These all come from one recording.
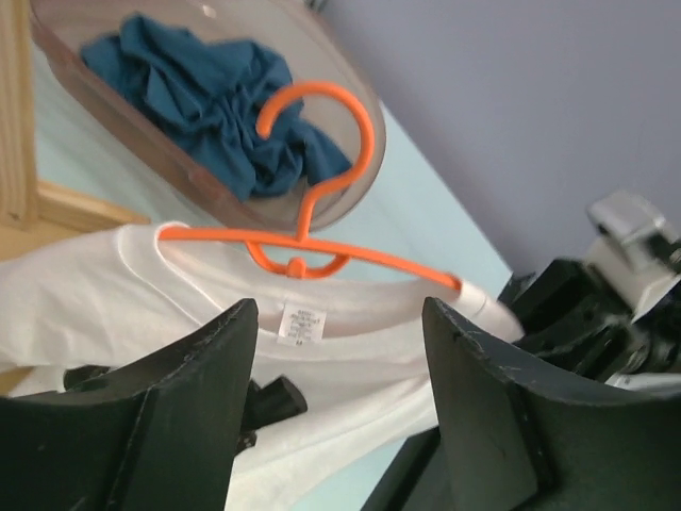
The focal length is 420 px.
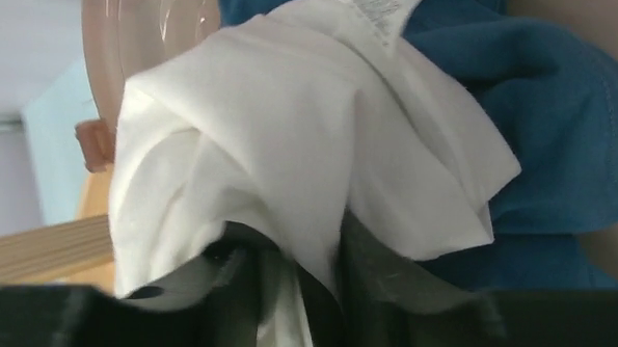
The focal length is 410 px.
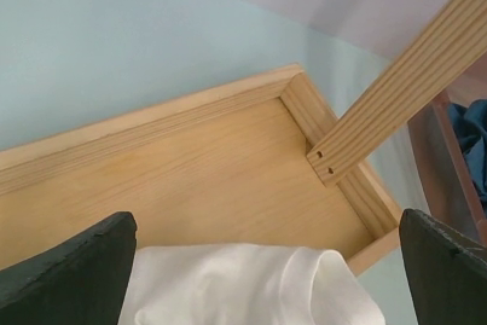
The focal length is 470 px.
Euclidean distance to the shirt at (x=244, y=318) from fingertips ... 17.2 centimeters
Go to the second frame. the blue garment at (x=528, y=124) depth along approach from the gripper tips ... 1.5 centimeters
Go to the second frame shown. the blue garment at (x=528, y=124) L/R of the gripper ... right
